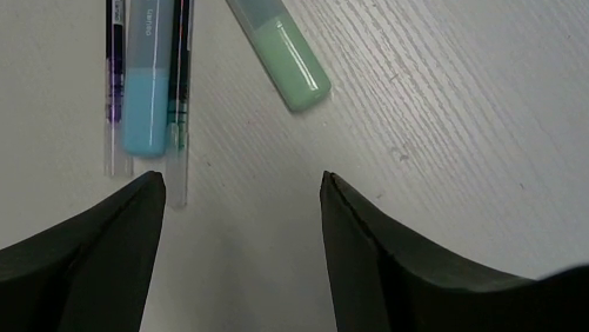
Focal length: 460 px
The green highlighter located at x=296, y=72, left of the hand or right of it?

Right.

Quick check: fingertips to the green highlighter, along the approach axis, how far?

86 mm.

